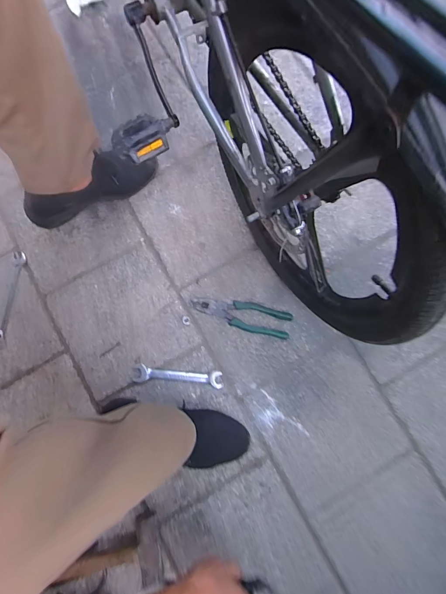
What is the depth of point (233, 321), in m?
0.705
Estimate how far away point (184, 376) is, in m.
0.688
